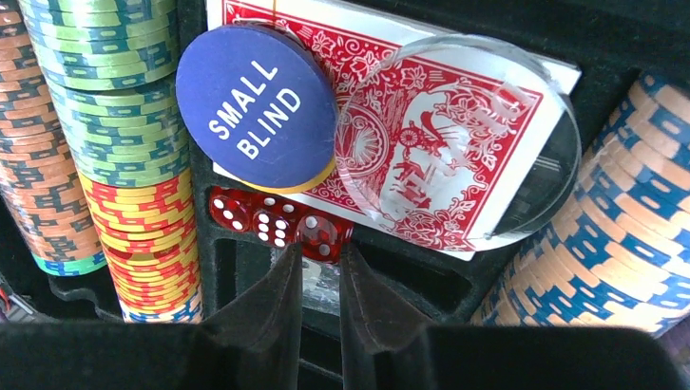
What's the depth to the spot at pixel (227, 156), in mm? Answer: About 122 mm.
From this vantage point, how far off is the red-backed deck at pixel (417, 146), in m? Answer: About 0.106 m.
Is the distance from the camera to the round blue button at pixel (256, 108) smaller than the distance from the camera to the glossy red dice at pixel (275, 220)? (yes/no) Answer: Yes.
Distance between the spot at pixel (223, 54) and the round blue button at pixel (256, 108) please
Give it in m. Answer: About 0.016 m.
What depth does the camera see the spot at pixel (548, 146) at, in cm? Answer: About 9.6 cm.
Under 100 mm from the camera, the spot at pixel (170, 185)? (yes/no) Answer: No.
